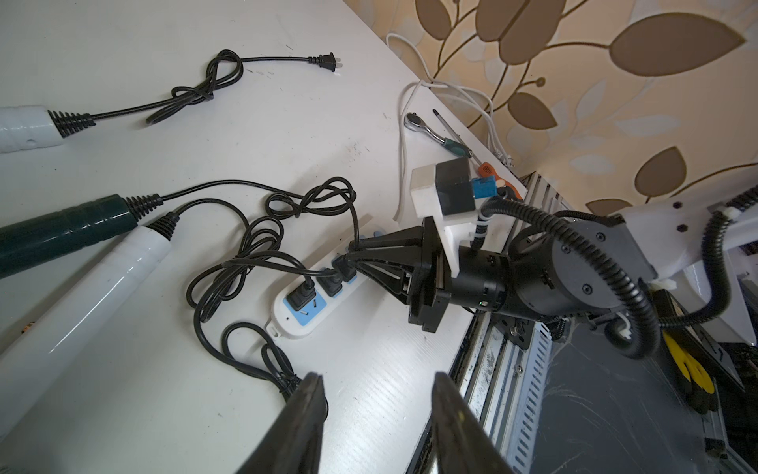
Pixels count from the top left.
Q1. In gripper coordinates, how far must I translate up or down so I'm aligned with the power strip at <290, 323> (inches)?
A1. 4.3in down

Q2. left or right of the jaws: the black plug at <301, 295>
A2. left

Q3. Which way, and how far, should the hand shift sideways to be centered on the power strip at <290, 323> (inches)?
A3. 3.5in to the left

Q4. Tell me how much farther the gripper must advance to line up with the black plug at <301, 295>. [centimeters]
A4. 15.9cm

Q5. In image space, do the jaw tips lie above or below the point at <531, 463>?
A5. above

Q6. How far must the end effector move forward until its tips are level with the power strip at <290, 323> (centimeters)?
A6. 14.2cm

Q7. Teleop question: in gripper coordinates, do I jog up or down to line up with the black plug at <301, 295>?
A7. down

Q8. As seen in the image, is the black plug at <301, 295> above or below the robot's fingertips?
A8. above

